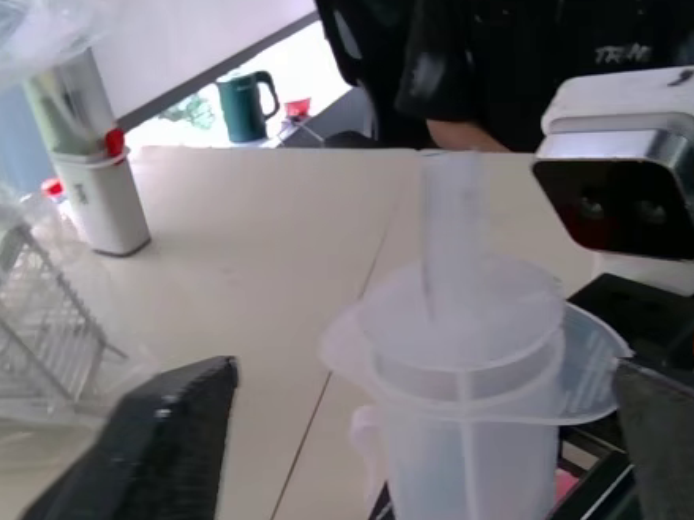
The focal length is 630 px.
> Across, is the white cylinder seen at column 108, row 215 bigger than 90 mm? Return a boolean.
false
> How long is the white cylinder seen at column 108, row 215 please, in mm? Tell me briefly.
close to 92 mm
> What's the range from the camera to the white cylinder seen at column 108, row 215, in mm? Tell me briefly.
Close to 577 mm.
